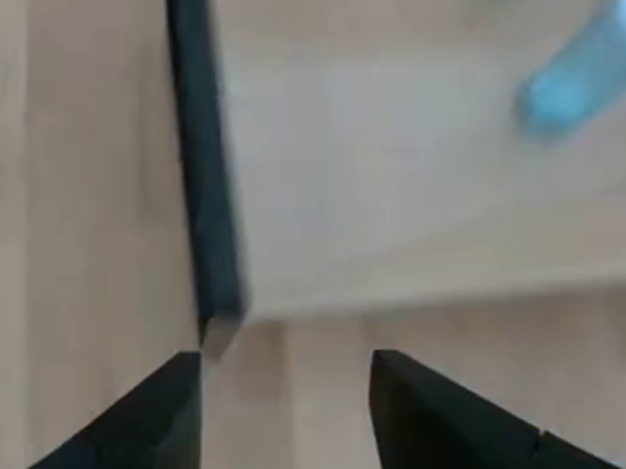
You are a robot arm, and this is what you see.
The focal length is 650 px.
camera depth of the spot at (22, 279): 331 mm
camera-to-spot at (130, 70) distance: 374 mm
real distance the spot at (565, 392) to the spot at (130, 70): 307 mm
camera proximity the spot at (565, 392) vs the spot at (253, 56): the spot at (253, 56)
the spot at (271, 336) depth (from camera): 349 mm
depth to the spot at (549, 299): 384 mm
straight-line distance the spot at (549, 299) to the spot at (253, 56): 239 mm
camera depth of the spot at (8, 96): 356 mm
